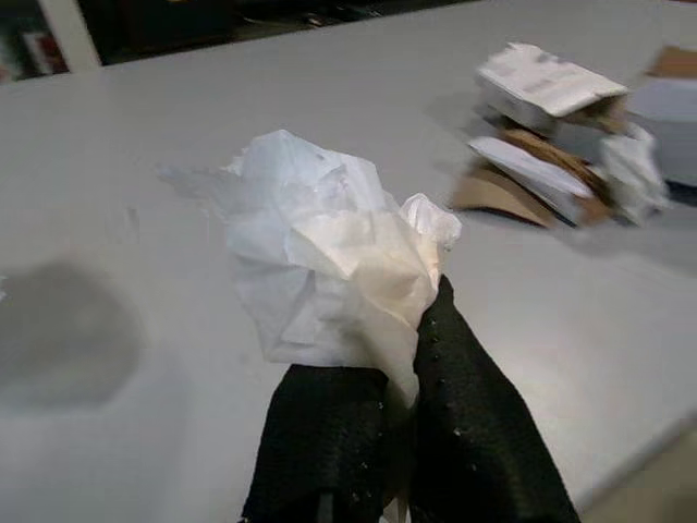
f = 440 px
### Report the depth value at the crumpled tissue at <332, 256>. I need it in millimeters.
66mm

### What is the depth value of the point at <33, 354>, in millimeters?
214mm

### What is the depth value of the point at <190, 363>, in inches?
8.1in

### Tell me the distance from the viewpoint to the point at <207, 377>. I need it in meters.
0.198m

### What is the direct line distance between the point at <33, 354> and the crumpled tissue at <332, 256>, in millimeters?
217mm

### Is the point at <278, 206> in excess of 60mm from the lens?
yes

